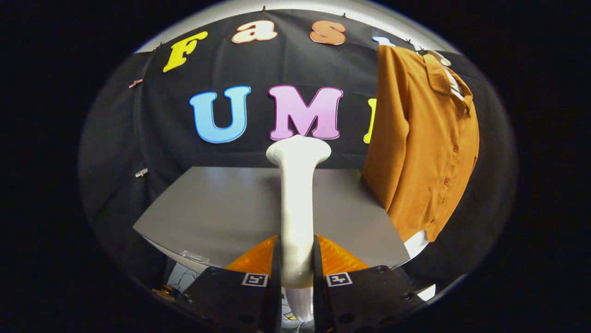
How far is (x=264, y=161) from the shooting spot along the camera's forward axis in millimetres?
787

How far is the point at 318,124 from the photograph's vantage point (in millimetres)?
716

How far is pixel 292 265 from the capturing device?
0.342 feet

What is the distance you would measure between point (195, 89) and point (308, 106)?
577mm

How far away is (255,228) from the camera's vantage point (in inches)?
8.75

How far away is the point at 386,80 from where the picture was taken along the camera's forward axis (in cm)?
18.2

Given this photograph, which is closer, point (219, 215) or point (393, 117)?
point (393, 117)

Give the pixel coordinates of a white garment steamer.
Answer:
[298, 194]

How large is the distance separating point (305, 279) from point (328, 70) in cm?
83.7

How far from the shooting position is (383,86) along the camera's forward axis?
0.20 metres

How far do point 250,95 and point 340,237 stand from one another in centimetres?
70.5

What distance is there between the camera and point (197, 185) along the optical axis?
32.3cm

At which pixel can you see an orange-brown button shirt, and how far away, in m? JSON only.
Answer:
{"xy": [422, 138], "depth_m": 0.207}

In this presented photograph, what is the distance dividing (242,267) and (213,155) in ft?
2.52

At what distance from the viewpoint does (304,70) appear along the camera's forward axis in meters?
0.56

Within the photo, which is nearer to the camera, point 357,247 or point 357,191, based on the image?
point 357,247

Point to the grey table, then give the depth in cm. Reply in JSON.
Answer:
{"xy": [208, 207], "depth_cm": 25.4}

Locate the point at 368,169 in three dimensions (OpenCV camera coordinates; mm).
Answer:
(175, -9, 350)

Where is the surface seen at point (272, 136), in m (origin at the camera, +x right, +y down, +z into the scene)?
(-0.128, -0.203, 0.719)

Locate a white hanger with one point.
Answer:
[445, 62]

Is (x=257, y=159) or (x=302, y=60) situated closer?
(x=302, y=60)
